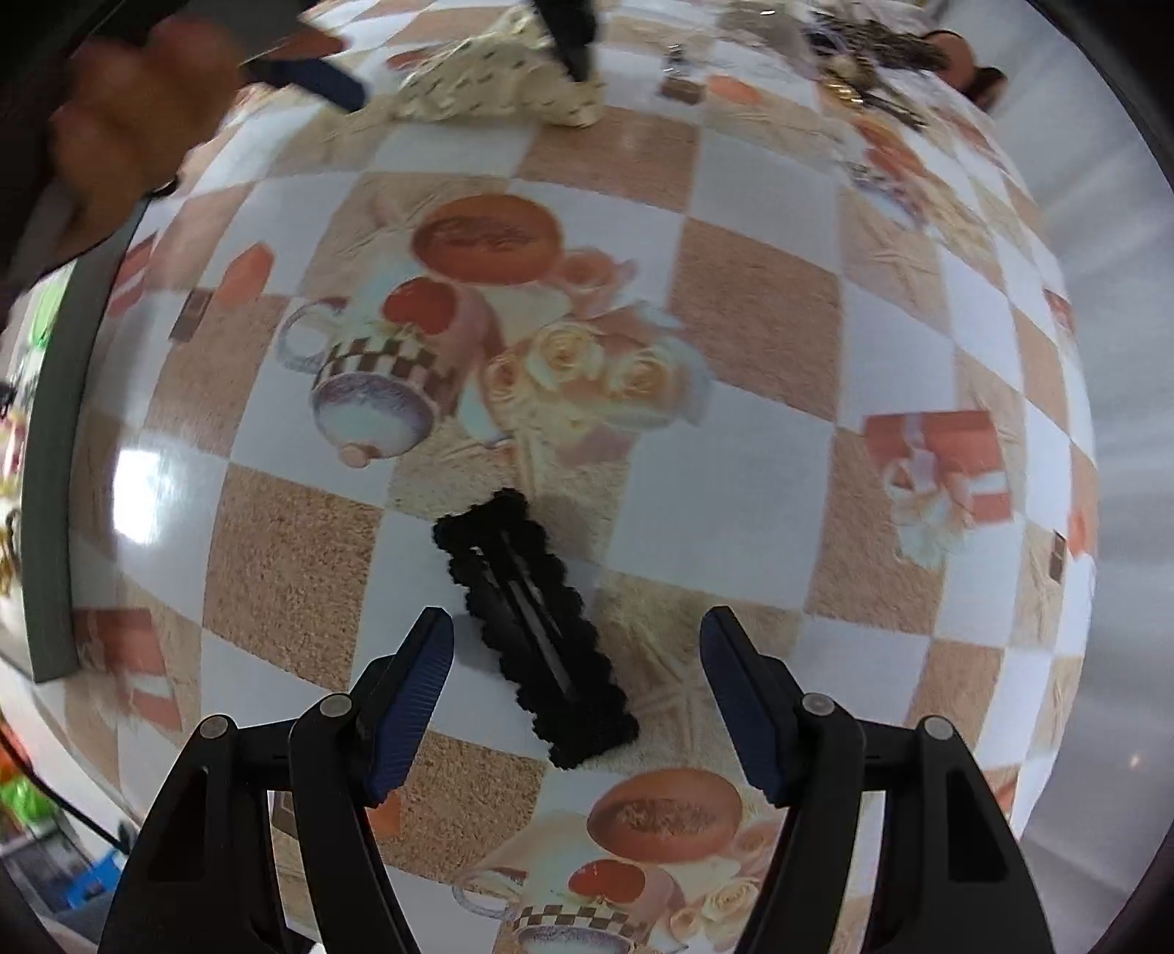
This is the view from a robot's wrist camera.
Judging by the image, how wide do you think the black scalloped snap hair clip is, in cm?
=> 2.8
